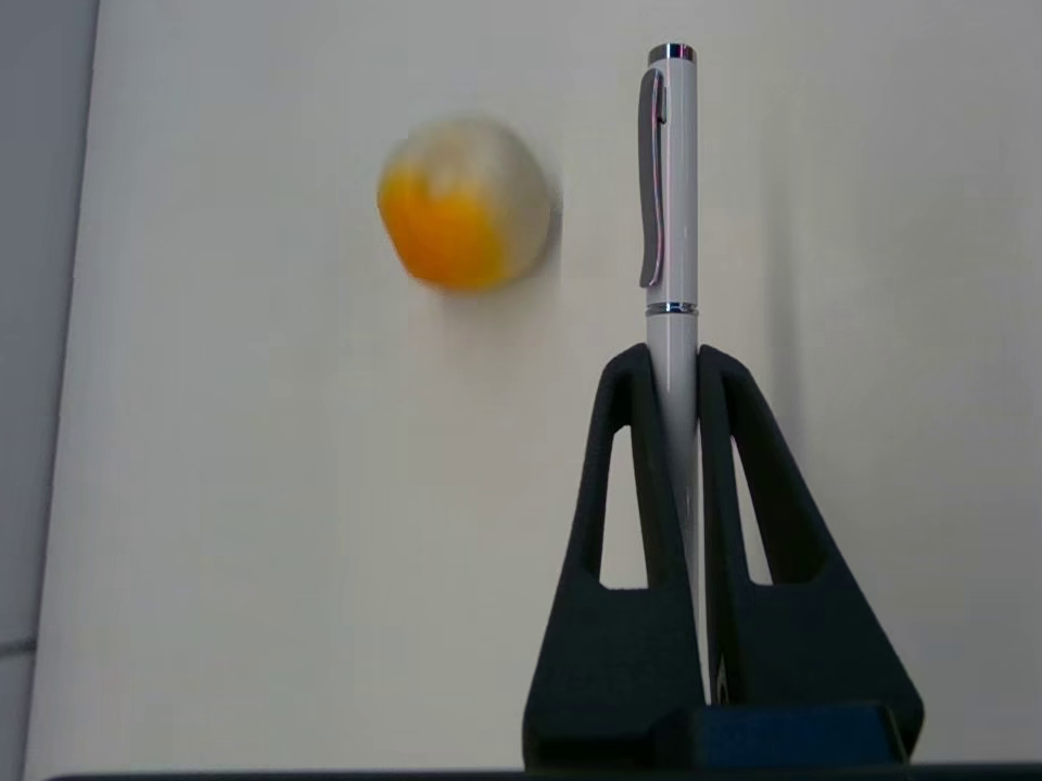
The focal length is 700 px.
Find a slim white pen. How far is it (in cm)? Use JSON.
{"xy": [666, 186], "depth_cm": 12.4}
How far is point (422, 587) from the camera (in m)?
0.267
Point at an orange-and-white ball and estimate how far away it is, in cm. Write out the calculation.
Position in the image: (465, 204)
Edge pixels: (438, 123), (492, 287)
Apparent span = √((492 − 438)² + (287 − 123)²) = 173 px
Physical span ≈ 5.9 cm
Depth = focal length × physical span ÷ apparent span = 700 × 5.9 ÷ 173 = 23.9 cm
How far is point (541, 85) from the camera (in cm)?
28.2
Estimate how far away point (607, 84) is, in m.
0.274
